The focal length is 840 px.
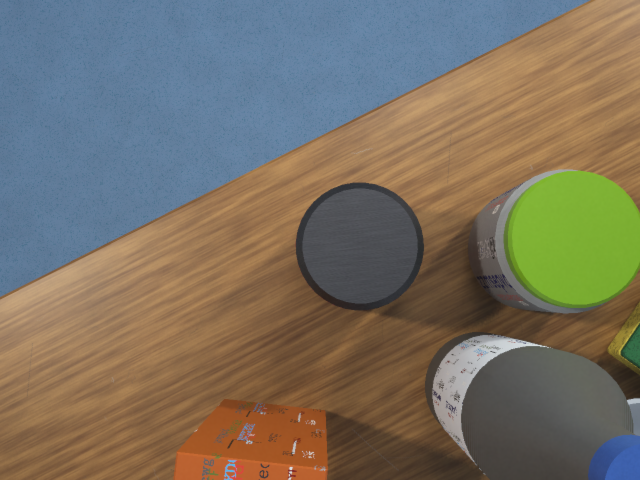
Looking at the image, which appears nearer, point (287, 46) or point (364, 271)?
point (364, 271)

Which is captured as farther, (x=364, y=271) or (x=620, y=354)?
(x=620, y=354)

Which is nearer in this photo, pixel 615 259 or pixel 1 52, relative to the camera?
pixel 615 259

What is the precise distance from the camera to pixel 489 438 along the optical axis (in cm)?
38.5

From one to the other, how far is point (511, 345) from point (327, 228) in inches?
4.75

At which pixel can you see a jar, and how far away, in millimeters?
(557, 243), 471 millimeters

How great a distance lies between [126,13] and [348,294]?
1129 mm

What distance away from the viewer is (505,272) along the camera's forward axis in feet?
1.604

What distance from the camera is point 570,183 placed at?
473mm

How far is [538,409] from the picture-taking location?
1.186ft

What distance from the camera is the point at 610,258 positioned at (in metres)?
0.471

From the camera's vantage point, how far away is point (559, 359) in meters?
0.391

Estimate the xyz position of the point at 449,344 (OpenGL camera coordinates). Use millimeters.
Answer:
(88, -71, -568)

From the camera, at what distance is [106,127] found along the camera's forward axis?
1.448 metres

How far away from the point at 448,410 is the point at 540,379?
0.107 metres

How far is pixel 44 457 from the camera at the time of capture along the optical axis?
0.579m

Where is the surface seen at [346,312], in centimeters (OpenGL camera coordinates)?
(1.9, -5.1, -58.5)

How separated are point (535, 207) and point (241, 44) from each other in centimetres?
106.8
